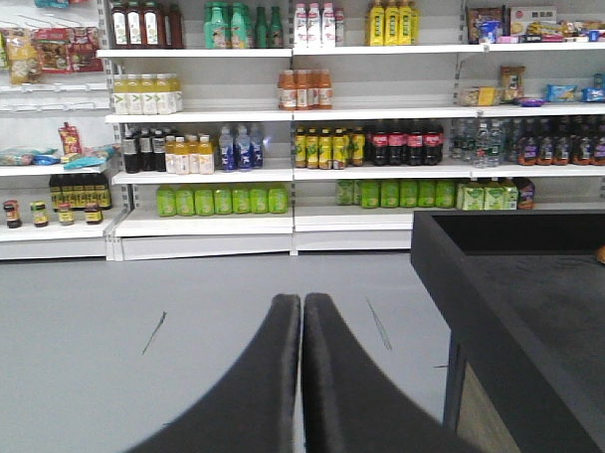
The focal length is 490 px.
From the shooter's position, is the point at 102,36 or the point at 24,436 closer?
the point at 24,436

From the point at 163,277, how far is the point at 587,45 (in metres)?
2.242

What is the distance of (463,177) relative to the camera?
2.553 metres

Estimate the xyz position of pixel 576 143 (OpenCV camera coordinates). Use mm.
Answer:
(1397, -426, 2522)

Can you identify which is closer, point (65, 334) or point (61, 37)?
point (65, 334)

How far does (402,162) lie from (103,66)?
163.4cm

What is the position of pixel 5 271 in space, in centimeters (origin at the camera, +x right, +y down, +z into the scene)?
(-143.7, 21.8, 240.9)

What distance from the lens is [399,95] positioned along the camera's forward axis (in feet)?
8.781

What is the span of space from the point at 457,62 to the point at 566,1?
614 mm

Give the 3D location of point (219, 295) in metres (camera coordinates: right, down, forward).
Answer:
(-0.365, 0.303, 2.167)

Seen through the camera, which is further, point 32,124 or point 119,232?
point 32,124

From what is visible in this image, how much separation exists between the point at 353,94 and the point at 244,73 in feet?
1.975

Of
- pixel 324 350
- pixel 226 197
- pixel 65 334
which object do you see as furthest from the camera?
pixel 226 197

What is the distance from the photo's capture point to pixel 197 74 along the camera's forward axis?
259.0 cm

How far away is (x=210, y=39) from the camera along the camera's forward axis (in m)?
2.273

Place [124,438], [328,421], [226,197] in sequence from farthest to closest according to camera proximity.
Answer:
[226,197] → [124,438] → [328,421]

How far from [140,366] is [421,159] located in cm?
168.8

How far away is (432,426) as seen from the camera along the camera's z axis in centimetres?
6.8

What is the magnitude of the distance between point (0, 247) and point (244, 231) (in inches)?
46.79

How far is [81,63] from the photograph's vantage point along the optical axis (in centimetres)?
251.5

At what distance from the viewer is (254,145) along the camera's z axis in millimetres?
2519

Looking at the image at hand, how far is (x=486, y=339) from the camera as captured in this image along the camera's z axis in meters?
0.588

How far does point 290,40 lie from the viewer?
254.3 centimetres
